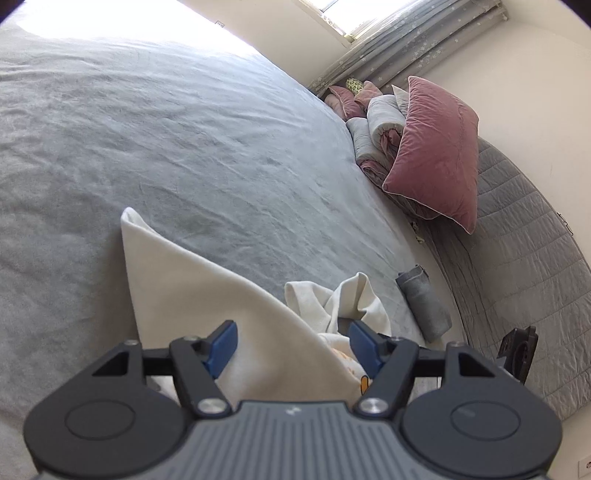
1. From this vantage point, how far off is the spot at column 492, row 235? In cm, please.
98.7 centimeters
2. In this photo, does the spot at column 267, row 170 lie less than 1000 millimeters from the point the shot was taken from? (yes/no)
Yes
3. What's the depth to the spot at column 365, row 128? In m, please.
1.191 meters
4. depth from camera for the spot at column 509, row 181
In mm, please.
1044 millimeters
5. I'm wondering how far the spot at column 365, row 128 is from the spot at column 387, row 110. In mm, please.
149 millimeters
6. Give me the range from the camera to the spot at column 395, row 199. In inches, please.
44.4 inches
